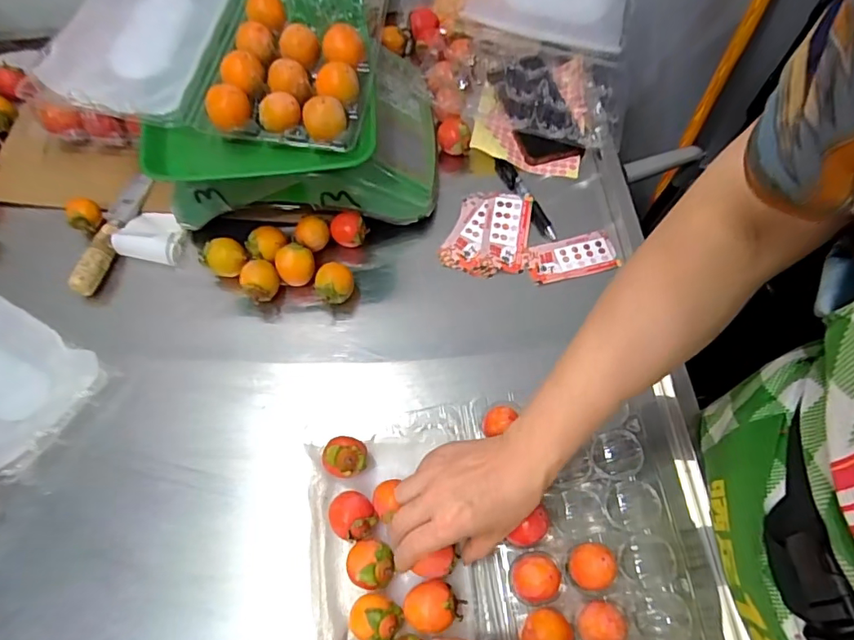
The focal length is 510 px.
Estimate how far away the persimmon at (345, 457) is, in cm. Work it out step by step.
Endpoints: (321, 457), (369, 457)
Physical span ≈ 4.4 cm
Span in the image = 369 - 321 = 48 px
Distance from the camera = focal length · physical span / span in the image = 510 · 4.4 / 48 = 46.8 cm
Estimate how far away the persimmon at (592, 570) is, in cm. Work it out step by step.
Endpoints: (567, 567), (617, 567)
Physical span ≈ 4.1 cm
Span in the image = 617 - 567 = 50 px
Distance from the camera = focal length · physical span / span in the image = 510 · 4.1 / 50 = 41.8 cm
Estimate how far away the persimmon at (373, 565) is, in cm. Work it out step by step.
Endpoints: (370, 538), (370, 590)
Physical span ≈ 4.4 cm
Span in the image = 590 - 538 = 52 px
Distance from the camera = focal length · physical span / span in the image = 510 · 4.4 / 52 = 43.2 cm
